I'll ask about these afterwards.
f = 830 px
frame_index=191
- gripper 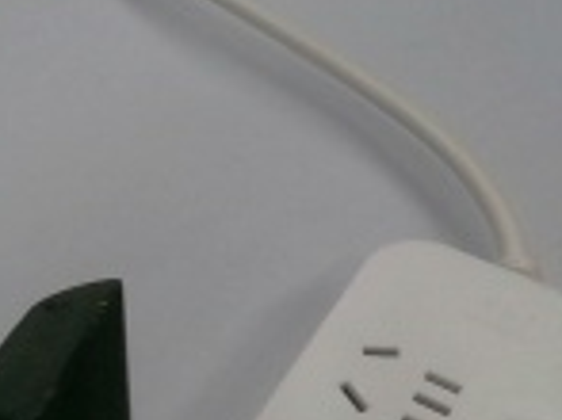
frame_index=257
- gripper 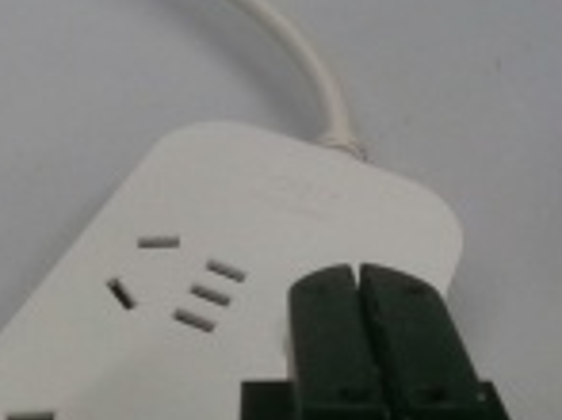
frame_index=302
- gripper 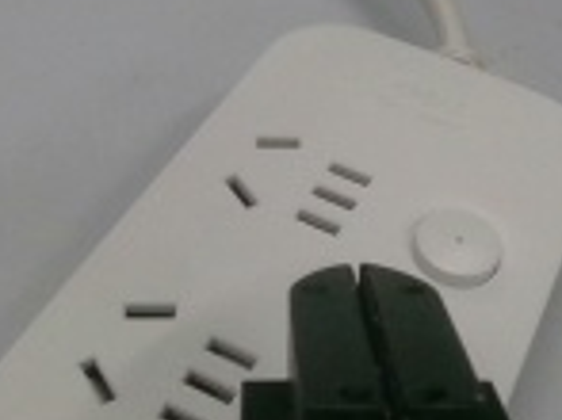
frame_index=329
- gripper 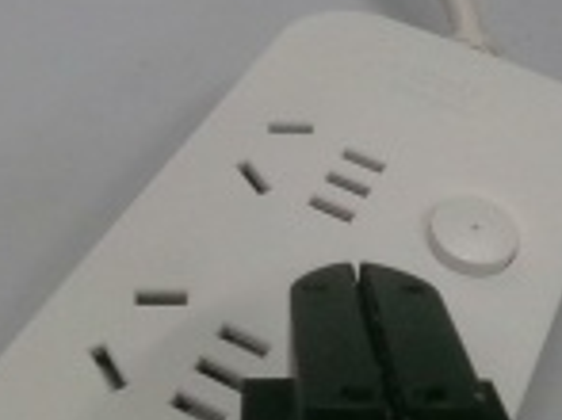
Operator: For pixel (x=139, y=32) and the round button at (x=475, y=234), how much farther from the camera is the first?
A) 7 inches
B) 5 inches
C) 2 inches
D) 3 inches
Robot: D)
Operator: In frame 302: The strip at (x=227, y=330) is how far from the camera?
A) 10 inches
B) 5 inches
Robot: B)
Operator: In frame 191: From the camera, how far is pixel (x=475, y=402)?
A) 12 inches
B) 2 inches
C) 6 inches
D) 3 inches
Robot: C)
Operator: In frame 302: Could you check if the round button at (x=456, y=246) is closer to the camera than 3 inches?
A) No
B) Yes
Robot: A)
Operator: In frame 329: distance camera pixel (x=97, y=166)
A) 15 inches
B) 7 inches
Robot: B)
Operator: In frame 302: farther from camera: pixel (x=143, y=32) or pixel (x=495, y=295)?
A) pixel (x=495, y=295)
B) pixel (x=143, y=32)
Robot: B)
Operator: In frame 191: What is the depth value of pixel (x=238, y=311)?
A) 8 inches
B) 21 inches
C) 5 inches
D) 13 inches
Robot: A)
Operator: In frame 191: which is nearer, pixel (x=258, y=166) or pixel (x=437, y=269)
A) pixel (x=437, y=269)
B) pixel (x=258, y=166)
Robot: A)
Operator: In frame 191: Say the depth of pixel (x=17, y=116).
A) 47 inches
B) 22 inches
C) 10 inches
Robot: C)
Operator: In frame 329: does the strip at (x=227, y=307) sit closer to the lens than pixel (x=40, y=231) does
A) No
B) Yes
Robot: B)
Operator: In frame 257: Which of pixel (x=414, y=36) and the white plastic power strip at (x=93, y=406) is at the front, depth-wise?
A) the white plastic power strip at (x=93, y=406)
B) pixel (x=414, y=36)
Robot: A)
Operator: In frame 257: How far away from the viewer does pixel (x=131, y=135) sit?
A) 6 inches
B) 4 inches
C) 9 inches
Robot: C)
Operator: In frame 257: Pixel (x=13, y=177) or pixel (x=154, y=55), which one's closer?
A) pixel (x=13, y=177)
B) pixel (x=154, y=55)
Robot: A)
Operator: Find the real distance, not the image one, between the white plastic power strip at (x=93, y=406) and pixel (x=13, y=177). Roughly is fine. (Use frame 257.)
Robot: 4 inches
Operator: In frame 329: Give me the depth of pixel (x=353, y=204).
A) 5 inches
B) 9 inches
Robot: A)
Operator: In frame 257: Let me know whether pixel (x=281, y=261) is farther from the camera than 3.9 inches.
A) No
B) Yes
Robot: B)
